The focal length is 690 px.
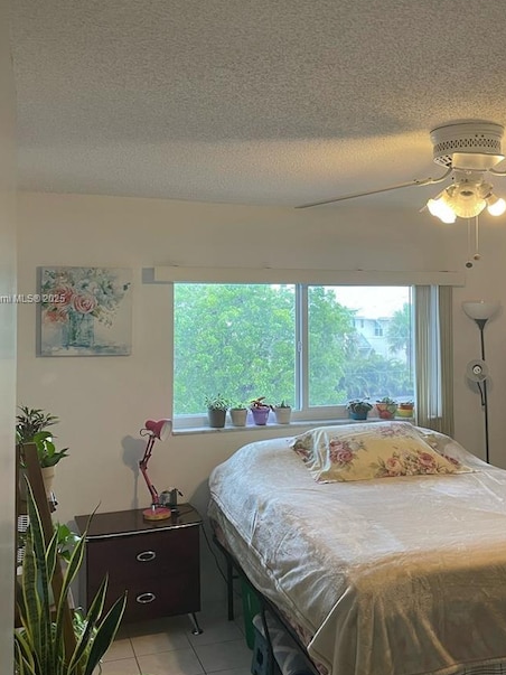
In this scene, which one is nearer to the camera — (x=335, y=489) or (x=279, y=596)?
(x=279, y=596)

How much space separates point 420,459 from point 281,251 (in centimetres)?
143

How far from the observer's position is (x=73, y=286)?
3.65 metres

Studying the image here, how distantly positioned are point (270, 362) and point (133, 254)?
1.04m

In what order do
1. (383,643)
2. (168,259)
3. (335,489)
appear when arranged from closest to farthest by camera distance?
(383,643)
(335,489)
(168,259)

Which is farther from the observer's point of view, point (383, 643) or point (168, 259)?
point (168, 259)

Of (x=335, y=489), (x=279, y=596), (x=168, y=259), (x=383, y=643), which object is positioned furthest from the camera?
(x=168, y=259)

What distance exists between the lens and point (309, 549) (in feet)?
8.32

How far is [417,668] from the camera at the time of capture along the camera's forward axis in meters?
2.13

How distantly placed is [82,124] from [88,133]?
118 mm

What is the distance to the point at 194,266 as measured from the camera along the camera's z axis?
12.7 feet

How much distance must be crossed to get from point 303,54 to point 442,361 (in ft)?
9.91

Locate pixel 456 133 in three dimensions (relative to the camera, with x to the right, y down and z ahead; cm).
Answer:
(68, -68, 223)

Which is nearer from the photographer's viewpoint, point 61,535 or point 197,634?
point 61,535

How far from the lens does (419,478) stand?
11.4 feet

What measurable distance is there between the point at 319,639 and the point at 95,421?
1914mm

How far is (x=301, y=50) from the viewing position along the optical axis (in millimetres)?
1600

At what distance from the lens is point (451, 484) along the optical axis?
10.9 feet

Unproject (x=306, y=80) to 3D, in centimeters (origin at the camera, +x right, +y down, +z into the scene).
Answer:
(14, -69, 181)

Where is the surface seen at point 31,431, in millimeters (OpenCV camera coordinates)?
(-690, 292, 2189)

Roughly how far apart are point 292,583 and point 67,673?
96cm

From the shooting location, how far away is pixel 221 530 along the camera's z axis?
3644 millimetres

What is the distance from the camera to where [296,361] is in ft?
13.9
